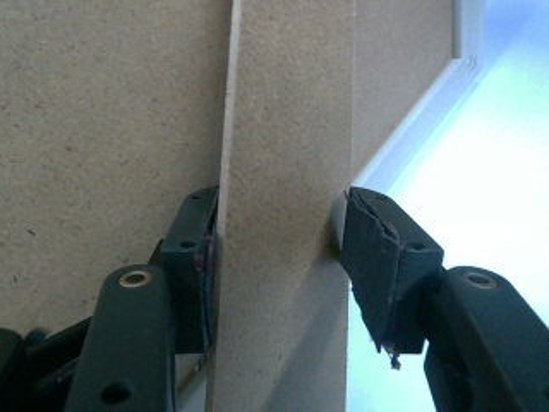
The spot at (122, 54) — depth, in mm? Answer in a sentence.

The spot at (122, 54) lies at roughly 115 mm from the camera.

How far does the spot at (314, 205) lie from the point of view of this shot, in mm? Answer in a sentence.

The estimated depth of the spot at (314, 205) from the camera is 98 mm.

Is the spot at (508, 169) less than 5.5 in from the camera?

Nope.

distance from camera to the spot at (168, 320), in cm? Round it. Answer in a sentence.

The spot at (168, 320) sits 6 cm from the camera.

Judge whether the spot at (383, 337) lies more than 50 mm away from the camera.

Yep.

